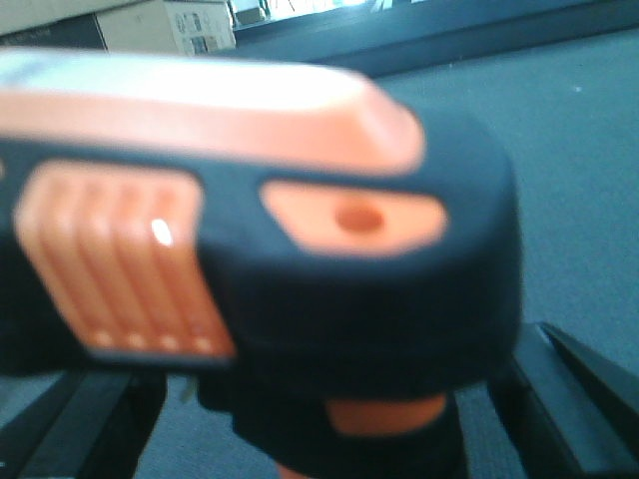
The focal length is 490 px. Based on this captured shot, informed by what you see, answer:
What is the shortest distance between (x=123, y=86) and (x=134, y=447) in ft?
0.205

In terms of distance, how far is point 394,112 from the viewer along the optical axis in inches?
2.47

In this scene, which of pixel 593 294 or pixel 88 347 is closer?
pixel 88 347

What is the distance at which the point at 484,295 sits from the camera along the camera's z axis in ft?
0.171

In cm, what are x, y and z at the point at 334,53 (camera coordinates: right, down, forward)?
(2.7, -23.2, 67.4)

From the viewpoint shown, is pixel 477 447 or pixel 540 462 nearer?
pixel 540 462

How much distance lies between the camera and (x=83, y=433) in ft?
0.245

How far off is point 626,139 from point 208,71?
40.5 centimetres

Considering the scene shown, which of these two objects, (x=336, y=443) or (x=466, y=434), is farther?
(x=466, y=434)

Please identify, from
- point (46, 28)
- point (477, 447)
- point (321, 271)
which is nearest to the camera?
point (321, 271)

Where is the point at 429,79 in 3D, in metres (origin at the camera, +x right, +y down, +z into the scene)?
(0.143, -0.181, 0.620)

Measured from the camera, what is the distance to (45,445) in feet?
0.234

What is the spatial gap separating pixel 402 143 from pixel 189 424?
0.730 ft

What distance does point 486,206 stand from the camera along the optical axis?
5.3 centimetres

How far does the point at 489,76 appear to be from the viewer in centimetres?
58.2

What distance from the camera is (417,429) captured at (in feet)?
0.224

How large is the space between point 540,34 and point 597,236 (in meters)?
0.435

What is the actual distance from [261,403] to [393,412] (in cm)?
2.0

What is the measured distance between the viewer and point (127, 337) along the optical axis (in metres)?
0.060

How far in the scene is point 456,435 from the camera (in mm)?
77

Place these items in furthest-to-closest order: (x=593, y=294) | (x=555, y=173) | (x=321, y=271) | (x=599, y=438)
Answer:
(x=555, y=173), (x=593, y=294), (x=599, y=438), (x=321, y=271)

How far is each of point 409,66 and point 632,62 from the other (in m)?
0.256

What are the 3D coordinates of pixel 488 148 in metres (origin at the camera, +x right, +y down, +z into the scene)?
(0.021, -0.009, 0.061)
